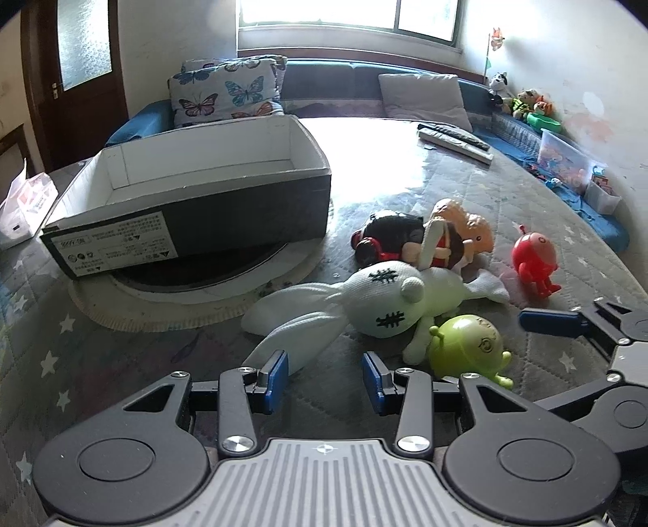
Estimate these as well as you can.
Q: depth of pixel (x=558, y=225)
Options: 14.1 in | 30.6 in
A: 14.1 in
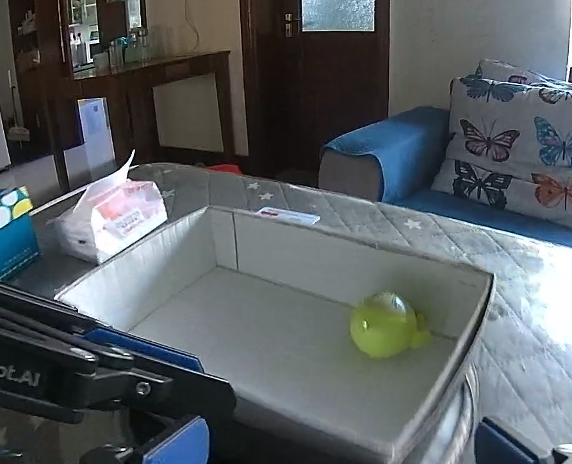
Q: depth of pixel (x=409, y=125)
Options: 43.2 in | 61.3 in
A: 61.3 in
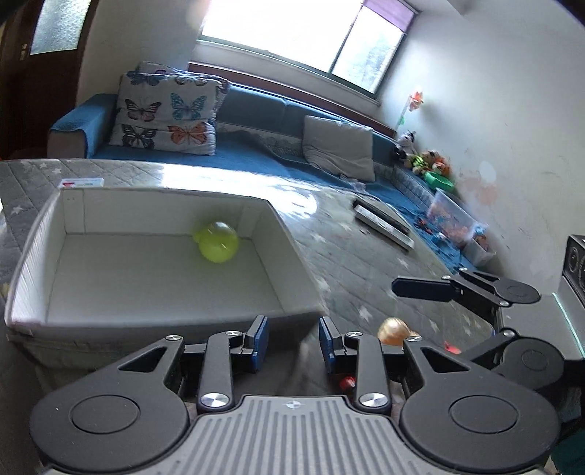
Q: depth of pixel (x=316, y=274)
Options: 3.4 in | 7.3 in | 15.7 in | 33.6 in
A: 15.7 in
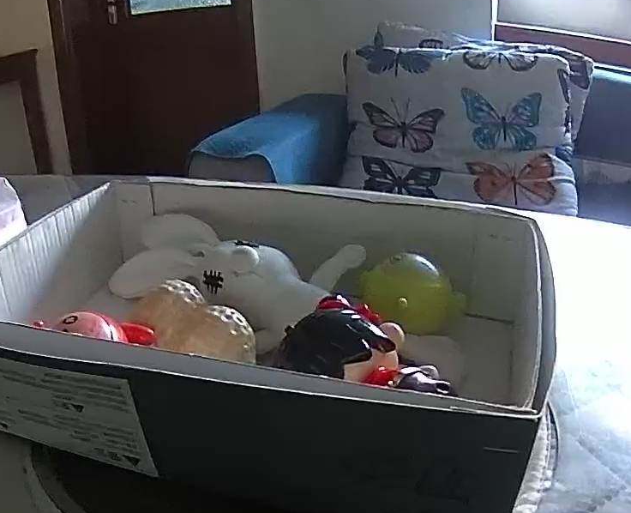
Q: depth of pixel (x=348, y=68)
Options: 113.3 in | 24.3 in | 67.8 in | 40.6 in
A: 67.8 in
